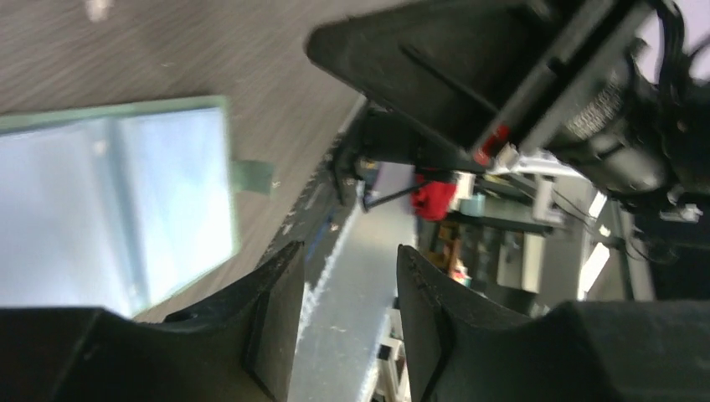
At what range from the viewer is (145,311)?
18.8cm

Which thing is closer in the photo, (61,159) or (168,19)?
(61,159)

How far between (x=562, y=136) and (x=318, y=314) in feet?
1.064

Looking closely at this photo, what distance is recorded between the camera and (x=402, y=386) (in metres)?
0.902

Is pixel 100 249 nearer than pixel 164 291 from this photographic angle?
Yes

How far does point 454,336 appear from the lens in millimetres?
60

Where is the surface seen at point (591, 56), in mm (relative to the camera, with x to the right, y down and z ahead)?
(95, -59, 144)

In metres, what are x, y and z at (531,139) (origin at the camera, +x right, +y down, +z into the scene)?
(0.076, -0.028, 0.155)

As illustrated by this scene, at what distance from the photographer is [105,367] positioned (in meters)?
0.035

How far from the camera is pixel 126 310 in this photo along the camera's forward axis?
0.580 ft

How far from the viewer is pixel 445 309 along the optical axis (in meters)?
0.075

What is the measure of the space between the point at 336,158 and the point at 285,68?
12.9cm

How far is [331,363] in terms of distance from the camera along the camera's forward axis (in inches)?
19.54

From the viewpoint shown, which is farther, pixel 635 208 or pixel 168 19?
pixel 635 208

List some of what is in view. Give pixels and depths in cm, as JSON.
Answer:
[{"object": "card holder", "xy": [117, 202], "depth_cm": 16.4}]

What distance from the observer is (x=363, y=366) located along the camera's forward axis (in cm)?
68.7

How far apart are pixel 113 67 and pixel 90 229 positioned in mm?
70

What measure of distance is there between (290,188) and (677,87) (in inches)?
10.02
